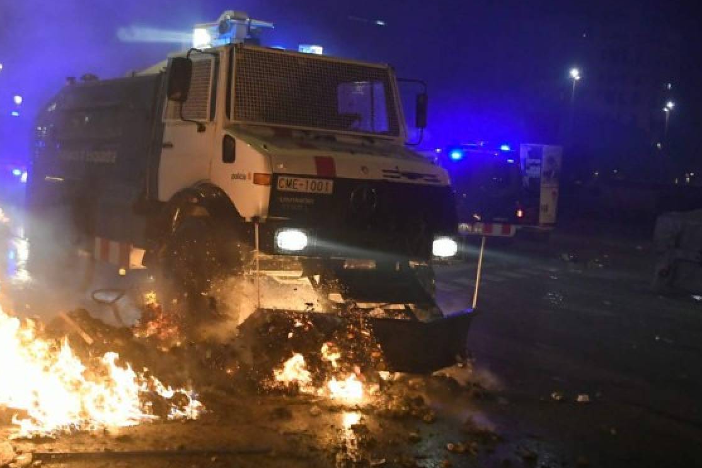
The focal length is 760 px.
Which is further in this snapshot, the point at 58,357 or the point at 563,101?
the point at 563,101

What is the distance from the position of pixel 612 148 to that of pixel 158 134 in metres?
54.7

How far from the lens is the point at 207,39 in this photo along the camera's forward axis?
367 inches

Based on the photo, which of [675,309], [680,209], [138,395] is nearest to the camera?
[138,395]

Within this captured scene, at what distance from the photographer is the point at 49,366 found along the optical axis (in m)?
5.15

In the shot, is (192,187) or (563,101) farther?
(563,101)

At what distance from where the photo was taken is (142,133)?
7.87 m

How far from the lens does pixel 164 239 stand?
22.4ft

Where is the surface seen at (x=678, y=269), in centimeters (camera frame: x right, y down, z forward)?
(521, 56, 1223)

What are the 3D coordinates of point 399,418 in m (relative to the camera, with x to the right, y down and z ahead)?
(0.34, 1.27, 5.27)

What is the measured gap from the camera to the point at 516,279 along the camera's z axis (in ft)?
43.9

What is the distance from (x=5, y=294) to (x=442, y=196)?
576 cm

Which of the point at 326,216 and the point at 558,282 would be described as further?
the point at 558,282

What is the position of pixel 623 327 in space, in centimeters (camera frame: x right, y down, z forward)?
(335, 114, 945)

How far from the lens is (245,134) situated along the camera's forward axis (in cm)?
631

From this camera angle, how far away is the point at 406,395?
5.71m

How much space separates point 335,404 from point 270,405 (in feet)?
1.51

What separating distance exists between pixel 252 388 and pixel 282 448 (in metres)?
1.02

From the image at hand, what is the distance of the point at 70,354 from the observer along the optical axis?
5.30 metres

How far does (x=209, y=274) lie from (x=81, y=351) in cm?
119

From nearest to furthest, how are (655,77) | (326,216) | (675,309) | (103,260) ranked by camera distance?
(326,216), (103,260), (675,309), (655,77)

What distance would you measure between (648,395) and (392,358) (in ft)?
7.39

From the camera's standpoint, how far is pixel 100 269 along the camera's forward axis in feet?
28.9
